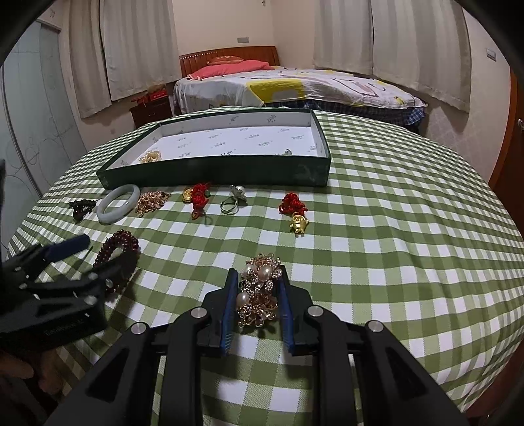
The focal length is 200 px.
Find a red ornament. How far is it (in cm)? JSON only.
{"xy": [290, 206], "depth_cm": 17.1}
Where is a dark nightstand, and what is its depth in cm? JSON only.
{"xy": [157, 110], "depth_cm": 174.2}
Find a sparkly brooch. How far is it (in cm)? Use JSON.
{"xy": [150, 202], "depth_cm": 20.0}
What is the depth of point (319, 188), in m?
0.20
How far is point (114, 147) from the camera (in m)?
0.44
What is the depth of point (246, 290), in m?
0.11
